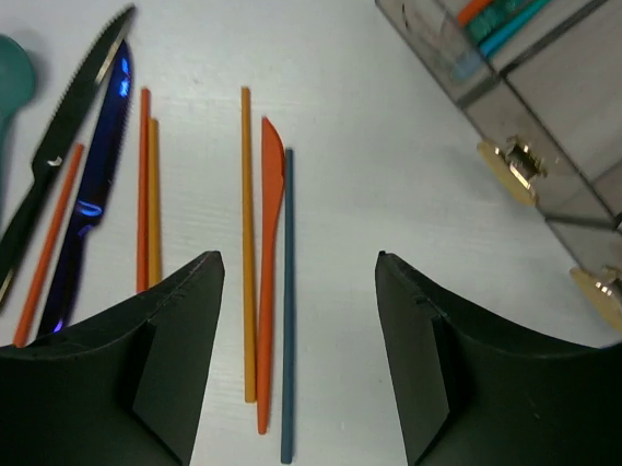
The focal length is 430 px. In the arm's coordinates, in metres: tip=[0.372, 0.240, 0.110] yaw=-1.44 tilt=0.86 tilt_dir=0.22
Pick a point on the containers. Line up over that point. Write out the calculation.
Containers: at (432, 23)
Spot straight below the gripper: (317, 237)
Gap right in the image ~ 0.057 m
Gap up in the image ~ 0.103 m
Image right, in the arm's axes = (cos(yaw), sin(yaw)) = (cos(-1.44), sin(-1.44)) = (0.130, -0.991)
Image up, in the arm's axes = (-sin(yaw), cos(yaw)) = (0.991, 0.130)
Move = gap right * image right + gap up * image up = 0.057 * (0.130, -0.991) + 0.103 * (0.991, 0.130) = (0.109, -0.043) m
New position = tip + move = (0.372, 0.240) + (0.109, -0.043) = (0.481, 0.197) m
Distance to move = sqrt(0.109**2 + (-0.043)**2) = 0.117 m
Lined up before moving (within 0.02 m)? 0.117 >= 0.02, so no
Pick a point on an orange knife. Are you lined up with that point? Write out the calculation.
Orange knife: at (270, 182)
Spot straight below the gripper: (317, 237)
Gap right in the image ~ -0.027 m
Gap up in the image ~ 0.032 m
Image right, in the arm's axes = (cos(yaw), sin(yaw)) = (cos(-1.44), sin(-1.44)) = (0.130, -0.991)
Image up, in the arm's axes = (-sin(yaw), cos(yaw)) = (0.991, 0.130)
Move = gap right * image right + gap up * image up = -0.027 * (0.130, -0.991) + 0.032 * (0.991, 0.130) = (0.028, 0.031) m
New position = tip + move = (0.372, 0.240) + (0.028, 0.031) = (0.400, 0.271) m
Distance to move = sqrt(0.028**2 + 0.031**2) = 0.042 m
Lined up (within 0.02 m)? 0.042 >= 0.02, so no
